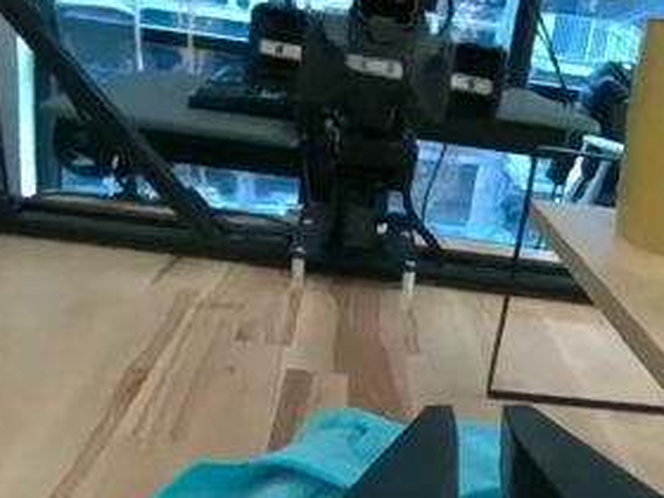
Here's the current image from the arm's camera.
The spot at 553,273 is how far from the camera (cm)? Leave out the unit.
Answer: 81.6
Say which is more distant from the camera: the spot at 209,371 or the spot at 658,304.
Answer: spot at 209,371
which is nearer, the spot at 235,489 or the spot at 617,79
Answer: spot at 235,489
